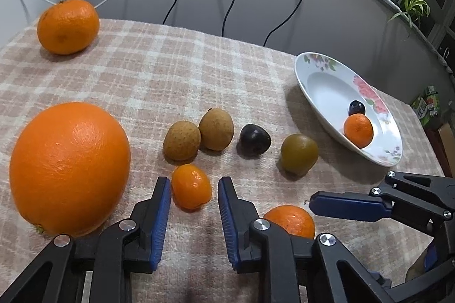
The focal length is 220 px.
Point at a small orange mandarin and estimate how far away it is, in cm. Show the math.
Pixel: (189, 182)
Opposite edges: (187, 164), (195, 209)
Apparent size = √((195 − 187)² + (209 − 164)²) = 46 px
Physical size ≈ 2.8 cm
Depth = focal length × physical size / apparent size = 220 × 2.8 / 46 = 13.4 cm
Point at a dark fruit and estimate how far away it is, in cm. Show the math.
Pixel: (255, 141)
Opposite edges: (249, 155), (259, 126)
Apparent size = √((259 − 249)² + (155 − 126)²) = 31 px
Physical size ≈ 2.4 cm
Depth = focal length × physical size / apparent size = 220 × 2.4 / 31 = 17.0 cm
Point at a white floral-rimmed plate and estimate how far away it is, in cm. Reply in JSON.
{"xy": [328, 85], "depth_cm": 25.4}
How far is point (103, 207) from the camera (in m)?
0.091
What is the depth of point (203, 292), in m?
0.098
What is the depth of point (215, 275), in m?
0.106
